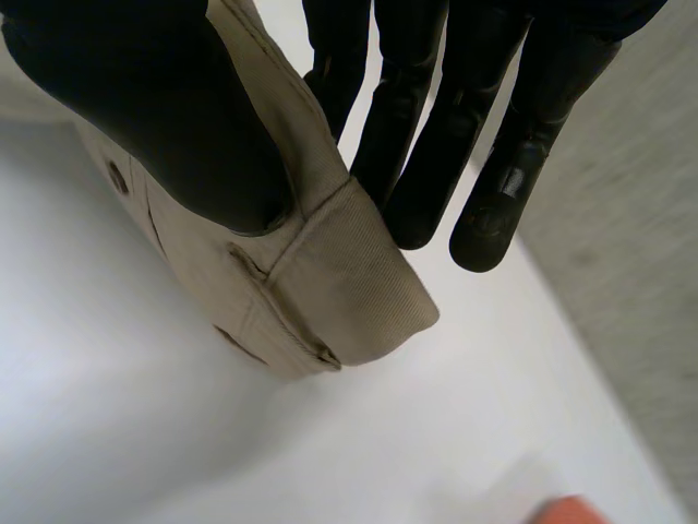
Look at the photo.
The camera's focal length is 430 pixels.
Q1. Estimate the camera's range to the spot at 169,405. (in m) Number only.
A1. 0.285

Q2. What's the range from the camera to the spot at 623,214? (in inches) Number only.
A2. 23.9

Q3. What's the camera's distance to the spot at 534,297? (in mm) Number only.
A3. 701

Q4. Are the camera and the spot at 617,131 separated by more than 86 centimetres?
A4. No

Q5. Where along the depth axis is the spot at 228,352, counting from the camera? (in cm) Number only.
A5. 32.9

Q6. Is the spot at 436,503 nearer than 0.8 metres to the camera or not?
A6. Yes

